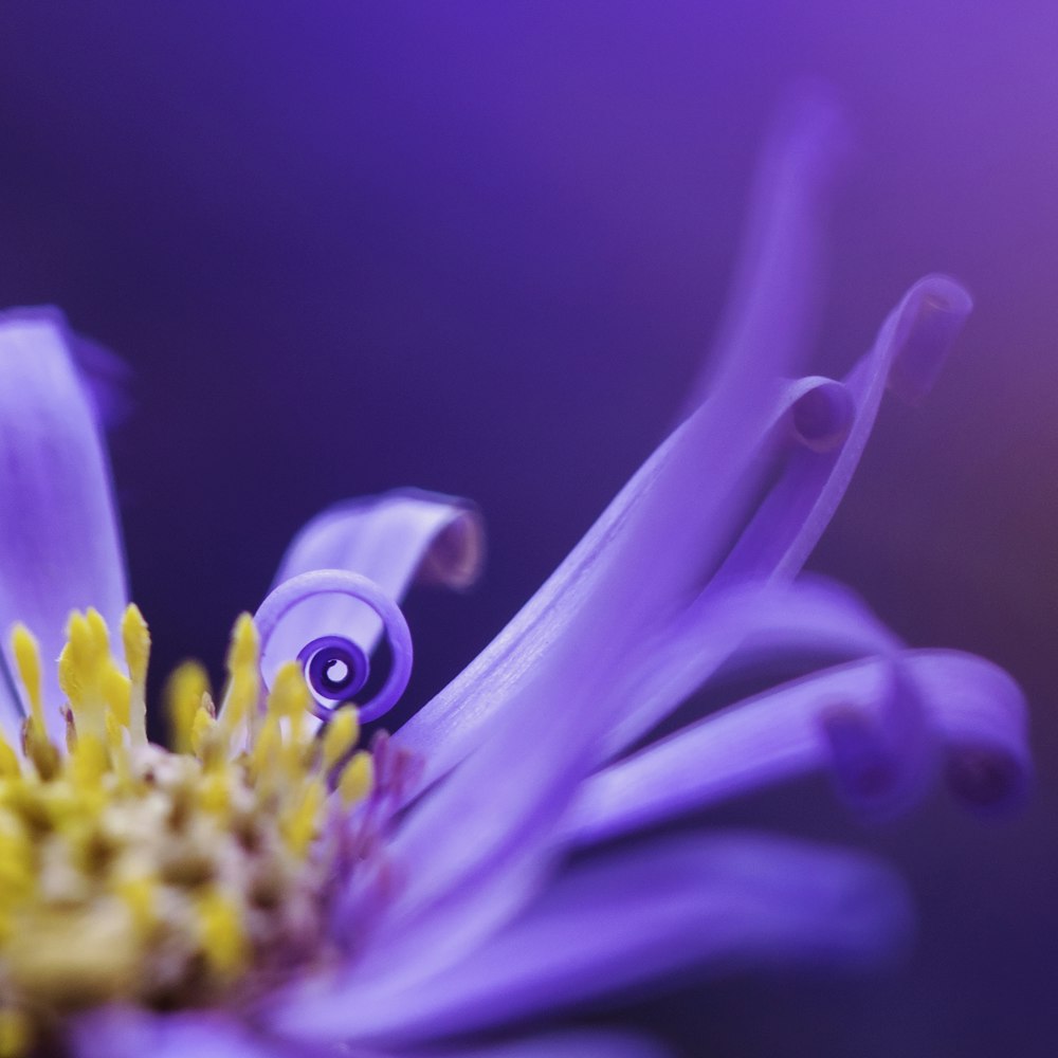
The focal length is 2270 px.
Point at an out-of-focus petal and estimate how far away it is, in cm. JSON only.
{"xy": [678, 473], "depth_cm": 5.7}
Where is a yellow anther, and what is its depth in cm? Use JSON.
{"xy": [137, 669], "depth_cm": 7.0}
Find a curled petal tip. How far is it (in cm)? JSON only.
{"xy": [927, 333], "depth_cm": 6.4}
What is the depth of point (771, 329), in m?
0.05
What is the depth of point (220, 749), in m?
0.07
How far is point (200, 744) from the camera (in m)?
0.07
